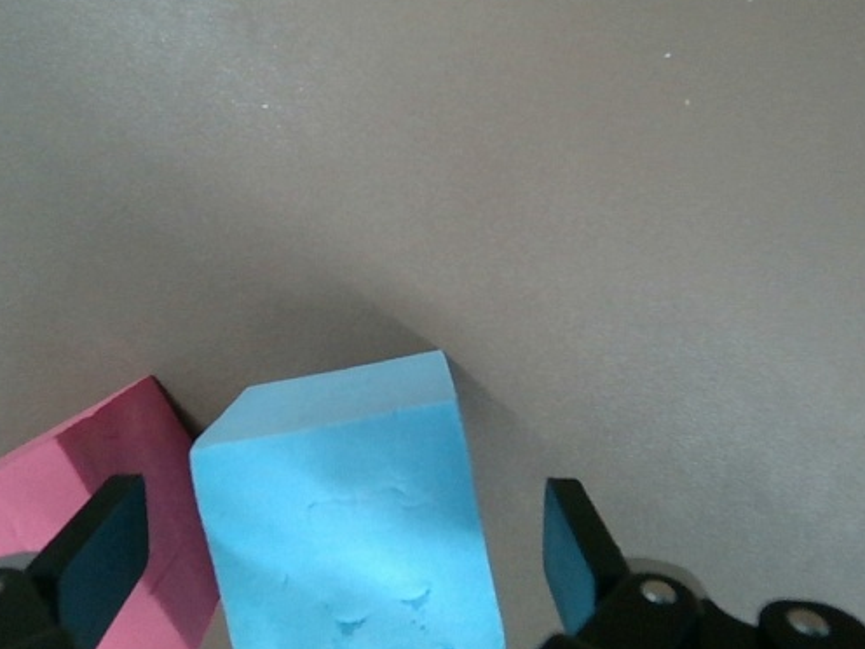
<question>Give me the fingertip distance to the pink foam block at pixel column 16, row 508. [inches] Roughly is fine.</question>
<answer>About 3 inches.</answer>
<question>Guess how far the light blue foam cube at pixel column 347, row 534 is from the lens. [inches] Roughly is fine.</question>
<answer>It's roughly 6 inches from the lens.</answer>
